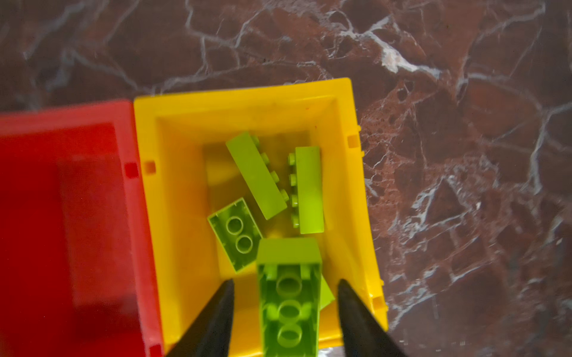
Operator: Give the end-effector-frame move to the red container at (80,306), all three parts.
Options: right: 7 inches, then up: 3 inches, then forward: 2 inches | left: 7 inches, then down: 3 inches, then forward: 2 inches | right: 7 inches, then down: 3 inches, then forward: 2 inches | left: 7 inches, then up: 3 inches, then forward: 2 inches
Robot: left: 7 inches, then down: 3 inches, then forward: 2 inches
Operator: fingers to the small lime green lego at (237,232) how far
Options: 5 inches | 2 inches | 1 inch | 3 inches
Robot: 3 inches
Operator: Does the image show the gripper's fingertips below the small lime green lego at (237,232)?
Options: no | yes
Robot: yes
